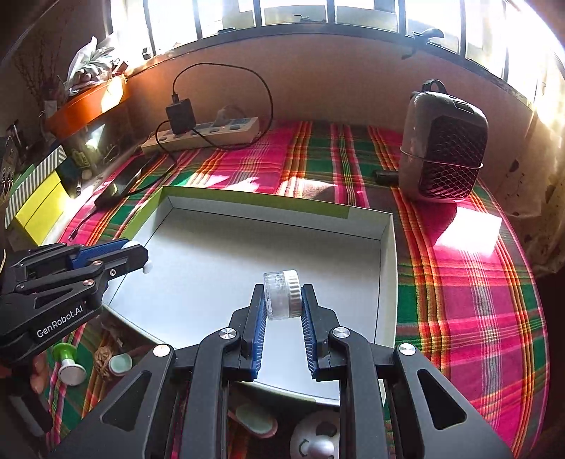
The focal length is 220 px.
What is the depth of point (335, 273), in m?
0.172
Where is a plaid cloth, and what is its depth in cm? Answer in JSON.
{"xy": [459, 289], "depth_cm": 14.8}
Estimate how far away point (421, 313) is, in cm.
14.1
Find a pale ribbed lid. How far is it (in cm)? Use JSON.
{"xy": [295, 294], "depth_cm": 10.5}
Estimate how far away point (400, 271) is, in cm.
16.9
